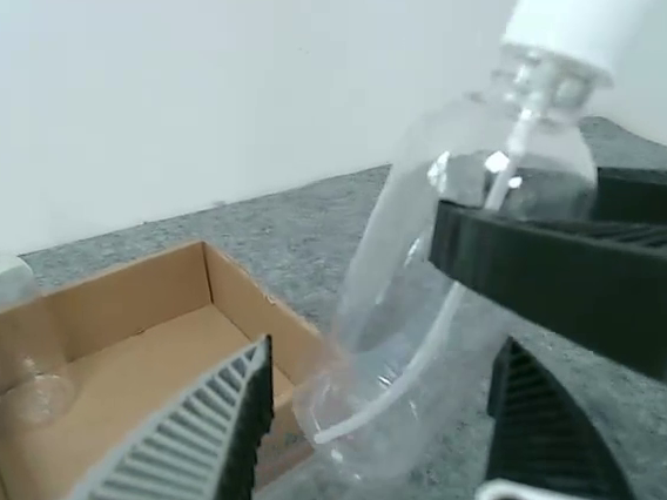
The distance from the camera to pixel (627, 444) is 284 mm.
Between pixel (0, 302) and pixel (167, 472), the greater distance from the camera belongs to pixel (0, 302).
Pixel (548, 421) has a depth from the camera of 93 mm.
